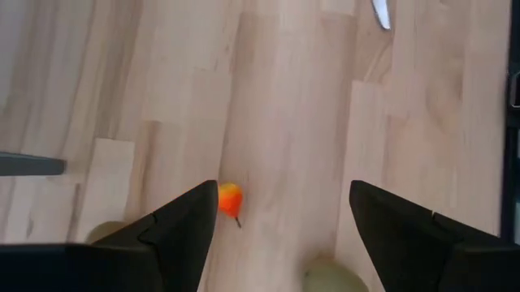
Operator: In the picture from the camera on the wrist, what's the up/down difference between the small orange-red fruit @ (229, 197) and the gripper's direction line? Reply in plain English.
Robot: Should be 7.8 centimetres down.
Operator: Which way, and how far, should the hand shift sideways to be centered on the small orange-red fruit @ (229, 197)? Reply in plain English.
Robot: I'd say 4.3 centimetres left.
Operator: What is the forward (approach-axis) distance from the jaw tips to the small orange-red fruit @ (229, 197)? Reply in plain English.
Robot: 12.9 centimetres from the fingertips.
